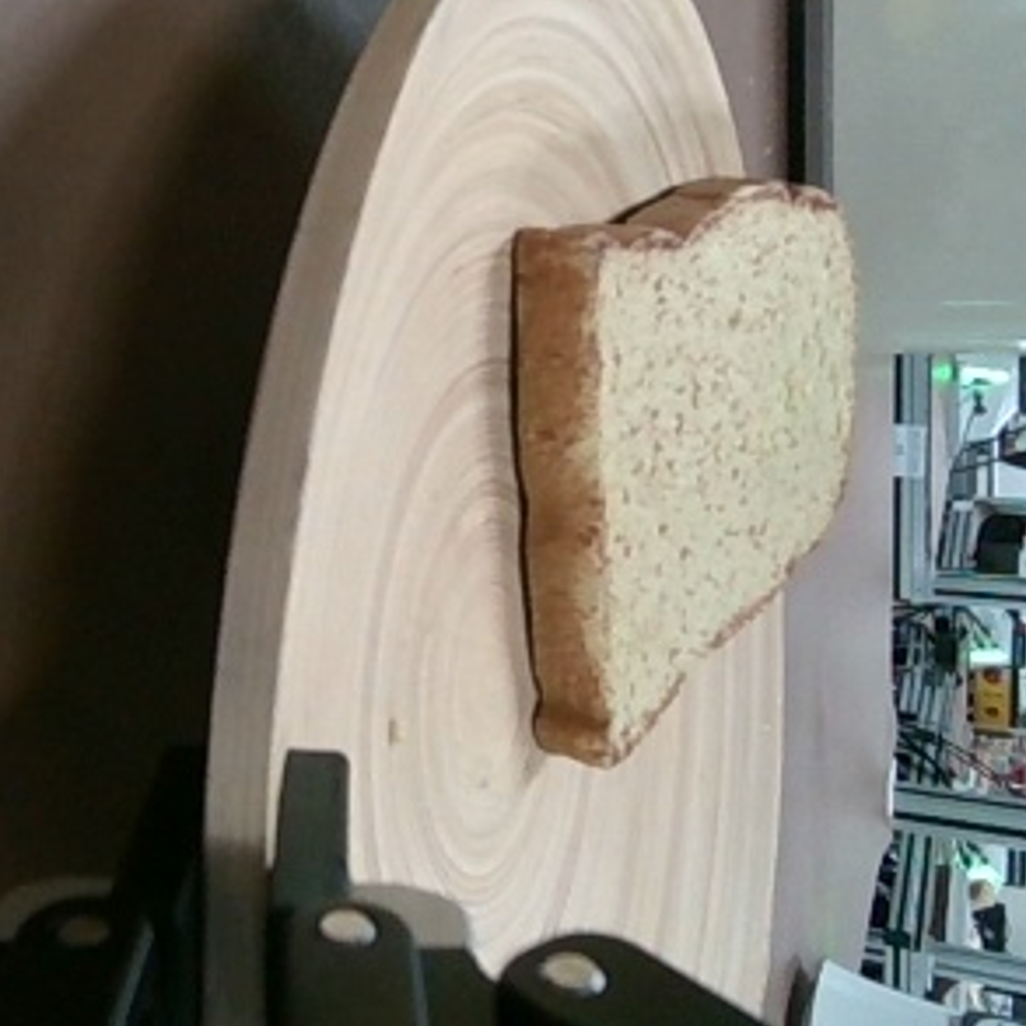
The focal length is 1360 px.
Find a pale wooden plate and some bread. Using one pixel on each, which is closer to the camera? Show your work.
Pale wooden plate: at (537, 82), depth ~ 24.1 cm
Bread: at (691, 327), depth ~ 27.8 cm
Compare the depths: 24.1 < 27.8
Closer to the camera: pale wooden plate
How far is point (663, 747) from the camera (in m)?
0.344
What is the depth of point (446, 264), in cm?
22.3
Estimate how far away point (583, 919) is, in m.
0.307
